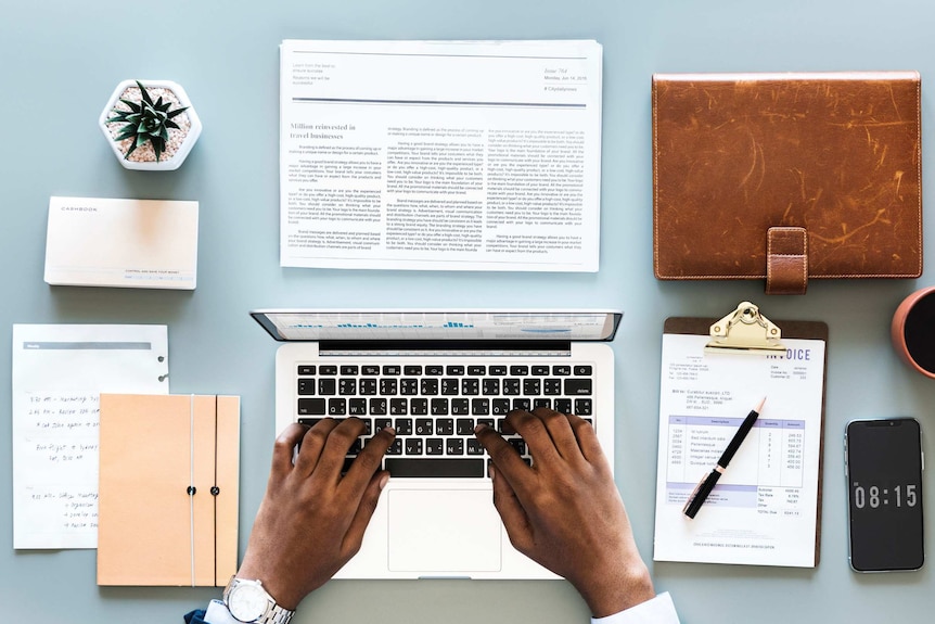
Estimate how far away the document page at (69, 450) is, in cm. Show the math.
Edges: (90, 324), (90, 549)
True size across the view ≈ 29.8 cm
Size in the image = 549 − 324 = 225 px
Focal length ≈ 660 px
Depth = focal length × true size / size in the image = 660 × 29.8 / 225 = 87.4 cm
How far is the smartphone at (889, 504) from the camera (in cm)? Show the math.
Edges: (885, 418), (887, 572)
True size across the view ≈ 20.2 cm
Size in the image = √((887 − 885)² + (572 − 418)²) = 154 px
Depth = focal length × true size / size in the image = 660 × 20.2 / 154 = 86.6 cm
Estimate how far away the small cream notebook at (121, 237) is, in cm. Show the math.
Edges: (46, 240), (198, 245)
True size across the view ≈ 20.1 cm
Size in the image = √((198 − 46)² + (245 − 240)²) = 152 px
Depth = focal length × true size / size in the image = 660 × 20.1 / 152 = 87.3 cm
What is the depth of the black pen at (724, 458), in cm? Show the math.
Edges: (764, 397), (686, 517)
True size across the view ≈ 18.4 cm
Size in the image = √((764 − 686)² + (517 − 397)²) = 143 px
Depth = focal length × true size / size in the image = 660 × 18.4 / 143 = 84.9 cm
